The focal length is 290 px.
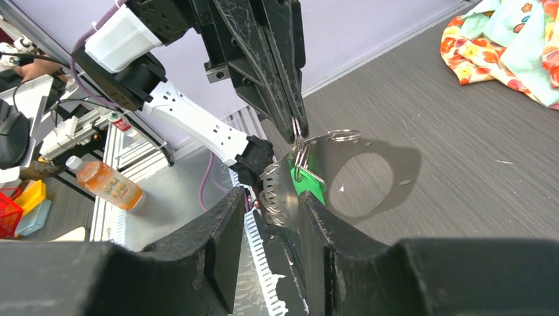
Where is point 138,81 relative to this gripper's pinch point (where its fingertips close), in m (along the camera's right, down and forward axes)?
(-0.226, -0.150, 0.320)

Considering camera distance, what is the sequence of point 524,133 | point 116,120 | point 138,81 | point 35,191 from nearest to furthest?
point 138,81
point 524,133
point 116,120
point 35,191

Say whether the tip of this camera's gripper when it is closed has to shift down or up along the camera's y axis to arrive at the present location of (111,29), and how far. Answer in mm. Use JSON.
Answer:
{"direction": "up", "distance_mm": 180}

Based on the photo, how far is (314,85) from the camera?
823mm

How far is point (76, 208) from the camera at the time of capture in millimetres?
2278

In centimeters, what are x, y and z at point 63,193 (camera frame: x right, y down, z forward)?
(-187.8, 28.0, 249.4)

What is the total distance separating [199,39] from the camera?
70.1cm

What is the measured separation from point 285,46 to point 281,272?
18.63 inches

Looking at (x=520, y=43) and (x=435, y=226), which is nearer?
(x=435, y=226)

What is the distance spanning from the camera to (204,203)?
723mm

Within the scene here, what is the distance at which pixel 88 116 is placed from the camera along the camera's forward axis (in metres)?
1.234

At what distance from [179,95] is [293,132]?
0.408 m

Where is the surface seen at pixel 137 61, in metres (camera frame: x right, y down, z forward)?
(-0.227, -0.164, 0.464)

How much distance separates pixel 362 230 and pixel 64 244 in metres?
0.548

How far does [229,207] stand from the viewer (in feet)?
0.369

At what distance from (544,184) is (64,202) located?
2992 mm

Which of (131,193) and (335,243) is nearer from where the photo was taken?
(335,243)

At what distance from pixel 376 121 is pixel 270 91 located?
0.557m

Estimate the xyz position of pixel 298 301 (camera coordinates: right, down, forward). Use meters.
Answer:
(0.040, 0.249, 0.503)

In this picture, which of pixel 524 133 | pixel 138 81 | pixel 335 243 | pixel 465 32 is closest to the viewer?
pixel 335 243

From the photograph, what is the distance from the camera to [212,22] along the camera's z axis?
0.613 feet

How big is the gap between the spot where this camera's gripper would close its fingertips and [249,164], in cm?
40.7

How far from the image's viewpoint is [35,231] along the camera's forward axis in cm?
232.9

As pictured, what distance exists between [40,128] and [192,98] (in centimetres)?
37.9

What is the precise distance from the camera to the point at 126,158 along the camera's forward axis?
3.214ft

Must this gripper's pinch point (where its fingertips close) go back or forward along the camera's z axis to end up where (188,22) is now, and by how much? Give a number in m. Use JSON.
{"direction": "forward", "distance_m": 0.128}

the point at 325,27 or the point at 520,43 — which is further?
the point at 325,27
